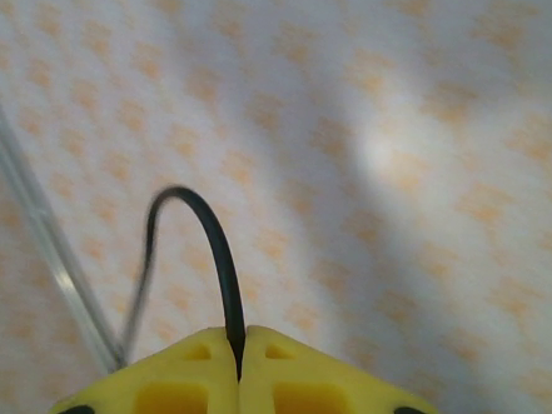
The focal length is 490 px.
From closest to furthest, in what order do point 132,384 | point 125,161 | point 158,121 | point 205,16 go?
point 132,384, point 205,16, point 158,121, point 125,161

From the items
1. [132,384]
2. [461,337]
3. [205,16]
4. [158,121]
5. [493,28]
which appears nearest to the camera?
[132,384]

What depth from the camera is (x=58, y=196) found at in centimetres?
85.5

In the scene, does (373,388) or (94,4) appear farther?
(94,4)

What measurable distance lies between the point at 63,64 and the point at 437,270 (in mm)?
618

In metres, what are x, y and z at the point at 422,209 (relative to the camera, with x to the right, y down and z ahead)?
(0.174, 0.002, 0.598)

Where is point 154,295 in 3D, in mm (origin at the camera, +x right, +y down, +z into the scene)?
(-213, 155, 857)

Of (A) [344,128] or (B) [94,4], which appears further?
(B) [94,4]

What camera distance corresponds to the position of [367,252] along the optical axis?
0.652 meters

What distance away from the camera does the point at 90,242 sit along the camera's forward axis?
0.869 meters

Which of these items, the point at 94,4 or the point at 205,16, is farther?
the point at 94,4

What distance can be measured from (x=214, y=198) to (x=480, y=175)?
0.356 meters

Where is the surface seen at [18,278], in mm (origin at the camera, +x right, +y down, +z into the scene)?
(-451, 125, 834)

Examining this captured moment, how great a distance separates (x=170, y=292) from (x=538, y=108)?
0.607m

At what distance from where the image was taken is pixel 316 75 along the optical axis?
0.580 meters

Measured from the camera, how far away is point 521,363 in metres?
0.630

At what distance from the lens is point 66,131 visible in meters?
0.781

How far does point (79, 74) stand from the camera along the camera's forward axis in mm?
723

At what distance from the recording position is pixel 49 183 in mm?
850

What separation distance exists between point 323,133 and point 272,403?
55.4 centimetres

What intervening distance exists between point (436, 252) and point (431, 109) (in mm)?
178

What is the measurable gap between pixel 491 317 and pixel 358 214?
19.9cm

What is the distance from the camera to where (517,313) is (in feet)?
1.987
